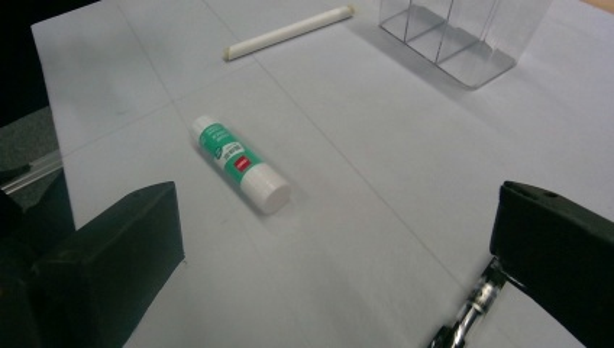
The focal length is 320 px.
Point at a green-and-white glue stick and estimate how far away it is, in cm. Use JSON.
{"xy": [262, 184], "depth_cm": 21.0}
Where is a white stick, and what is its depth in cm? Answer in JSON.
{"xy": [325, 16], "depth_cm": 33.0}
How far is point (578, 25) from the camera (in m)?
0.30
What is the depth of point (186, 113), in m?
0.29
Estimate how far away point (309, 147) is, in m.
0.25
